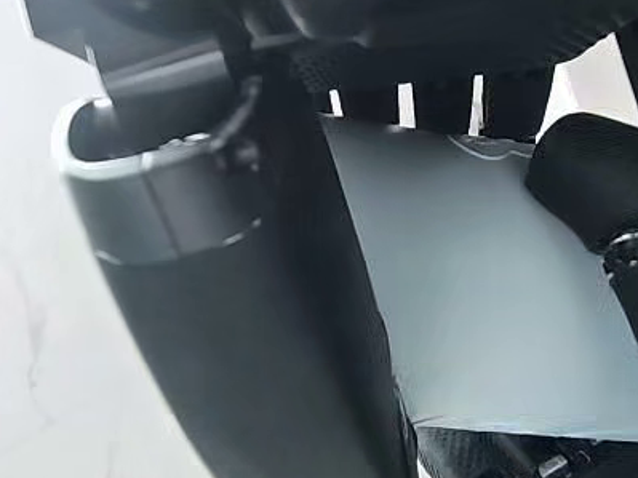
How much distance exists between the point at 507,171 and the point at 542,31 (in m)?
0.044

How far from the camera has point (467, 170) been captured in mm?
101

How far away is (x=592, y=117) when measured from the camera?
0.093m

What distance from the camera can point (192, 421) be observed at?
0.073 metres

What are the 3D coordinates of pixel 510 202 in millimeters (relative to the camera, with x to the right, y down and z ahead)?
(40, -8, 98)

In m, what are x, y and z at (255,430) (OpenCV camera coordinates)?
(-0.009, 0.029, 0.073)

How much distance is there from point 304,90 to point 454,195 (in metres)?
0.047

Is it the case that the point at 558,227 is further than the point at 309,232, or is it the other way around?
the point at 558,227

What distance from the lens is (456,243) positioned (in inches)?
3.84

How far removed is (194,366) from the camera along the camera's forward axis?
68mm

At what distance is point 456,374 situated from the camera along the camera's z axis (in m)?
0.097

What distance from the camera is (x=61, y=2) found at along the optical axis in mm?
55

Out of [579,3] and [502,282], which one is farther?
[502,282]

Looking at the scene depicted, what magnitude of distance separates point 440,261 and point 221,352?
0.165 feet

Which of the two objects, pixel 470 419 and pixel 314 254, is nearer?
pixel 314 254

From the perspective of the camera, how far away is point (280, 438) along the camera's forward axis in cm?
7.4
